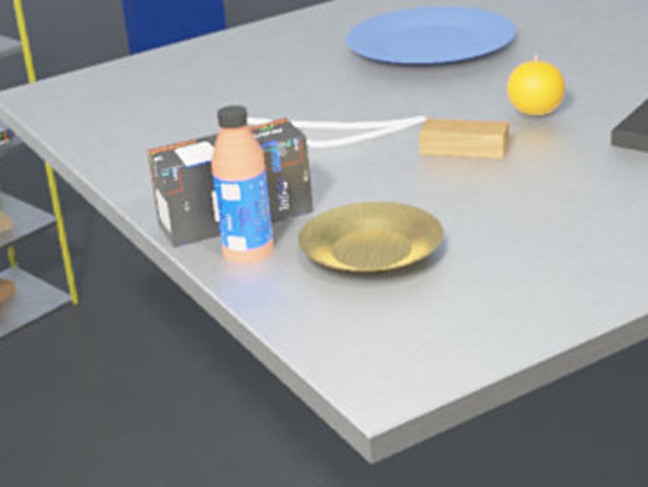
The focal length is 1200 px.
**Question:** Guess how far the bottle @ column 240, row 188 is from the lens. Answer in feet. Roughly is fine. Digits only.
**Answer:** 4

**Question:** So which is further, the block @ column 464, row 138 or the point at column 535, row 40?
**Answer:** point at column 535, row 40

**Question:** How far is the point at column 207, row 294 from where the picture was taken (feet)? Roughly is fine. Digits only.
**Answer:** 4

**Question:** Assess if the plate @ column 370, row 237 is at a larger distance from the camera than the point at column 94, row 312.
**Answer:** no

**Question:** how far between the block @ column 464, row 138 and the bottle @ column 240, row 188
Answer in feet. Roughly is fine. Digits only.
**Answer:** 1

